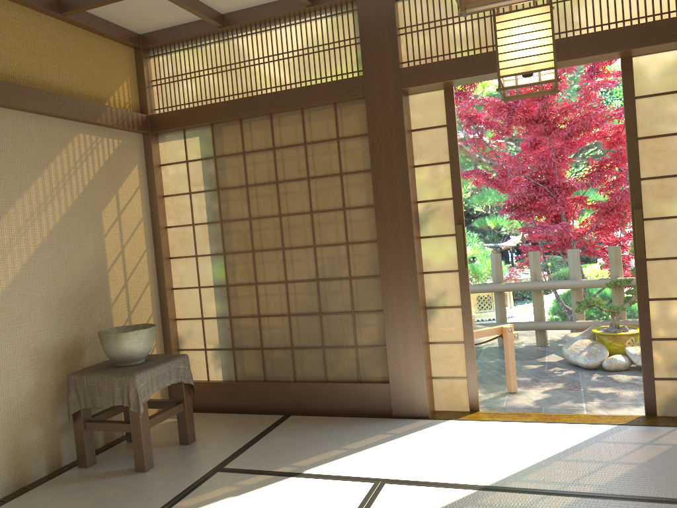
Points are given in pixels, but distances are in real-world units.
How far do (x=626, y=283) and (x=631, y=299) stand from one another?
0.56 ft

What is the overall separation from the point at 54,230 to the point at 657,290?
3.82 meters

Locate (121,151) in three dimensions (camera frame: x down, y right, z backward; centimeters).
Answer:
(-77, -163, -440)

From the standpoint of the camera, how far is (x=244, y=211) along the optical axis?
4.48 m

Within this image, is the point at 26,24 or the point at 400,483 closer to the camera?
the point at 400,483

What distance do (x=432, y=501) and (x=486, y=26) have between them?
2866mm

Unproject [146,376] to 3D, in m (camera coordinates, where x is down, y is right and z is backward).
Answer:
(0.73, -1.15, -3.50)

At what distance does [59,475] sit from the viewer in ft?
11.6

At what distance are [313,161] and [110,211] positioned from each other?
4.97 feet

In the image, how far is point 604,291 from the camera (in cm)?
946

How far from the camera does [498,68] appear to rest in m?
2.30

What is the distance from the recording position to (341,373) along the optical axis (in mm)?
4291

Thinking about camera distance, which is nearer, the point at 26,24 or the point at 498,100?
the point at 26,24

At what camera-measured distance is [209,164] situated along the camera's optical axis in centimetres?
456

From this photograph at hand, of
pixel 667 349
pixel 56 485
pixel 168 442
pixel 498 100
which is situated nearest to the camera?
pixel 56 485

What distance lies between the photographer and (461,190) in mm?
4000

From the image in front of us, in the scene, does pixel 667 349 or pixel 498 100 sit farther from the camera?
pixel 498 100

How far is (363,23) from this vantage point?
3963mm

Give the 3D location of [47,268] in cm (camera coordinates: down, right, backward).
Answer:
(9, -183, -370)

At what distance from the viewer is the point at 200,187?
4604 millimetres

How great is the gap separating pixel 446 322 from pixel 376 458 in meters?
1.15

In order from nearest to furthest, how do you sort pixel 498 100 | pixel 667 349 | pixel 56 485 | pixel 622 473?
pixel 622 473 < pixel 56 485 < pixel 667 349 < pixel 498 100

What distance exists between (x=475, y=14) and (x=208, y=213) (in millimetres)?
2409
